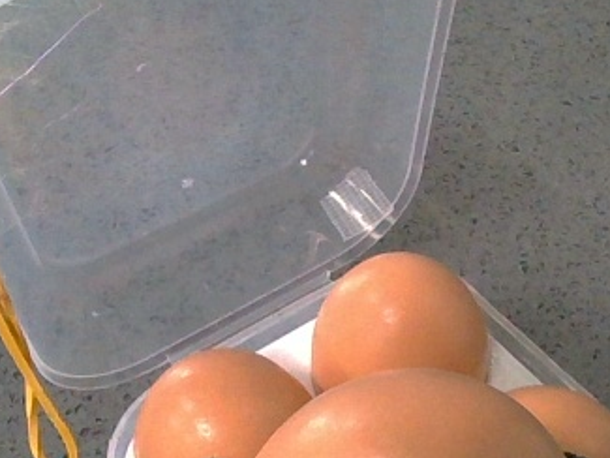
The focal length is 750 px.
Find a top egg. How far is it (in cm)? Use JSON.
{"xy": [400, 312], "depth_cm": 16.4}
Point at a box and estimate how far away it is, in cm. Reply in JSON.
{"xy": [55, 100], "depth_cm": 13.9}
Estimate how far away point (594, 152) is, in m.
0.291
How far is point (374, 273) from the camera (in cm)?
17.0
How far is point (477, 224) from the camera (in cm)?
26.8
